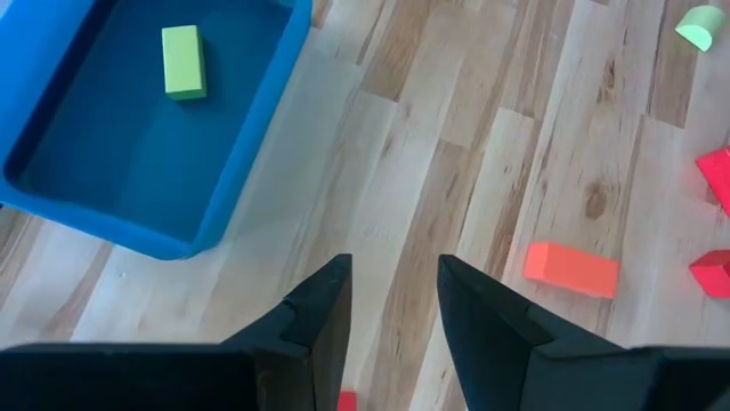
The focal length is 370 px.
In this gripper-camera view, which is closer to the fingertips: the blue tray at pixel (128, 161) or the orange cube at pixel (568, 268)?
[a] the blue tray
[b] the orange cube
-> [b]
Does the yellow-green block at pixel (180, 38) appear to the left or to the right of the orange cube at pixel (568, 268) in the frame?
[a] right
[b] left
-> [b]
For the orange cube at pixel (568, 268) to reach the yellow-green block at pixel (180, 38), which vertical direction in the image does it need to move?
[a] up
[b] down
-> [a]
